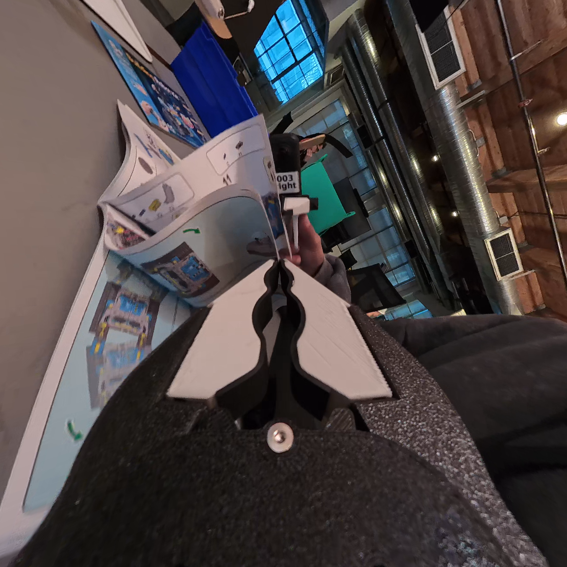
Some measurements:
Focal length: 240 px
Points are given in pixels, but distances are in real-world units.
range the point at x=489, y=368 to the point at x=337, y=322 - 342 millimetres
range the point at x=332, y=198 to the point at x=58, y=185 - 1456 millimetres
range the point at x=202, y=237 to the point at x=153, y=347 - 81 millimetres
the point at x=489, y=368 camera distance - 306 millimetres
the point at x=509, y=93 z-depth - 2851 millimetres
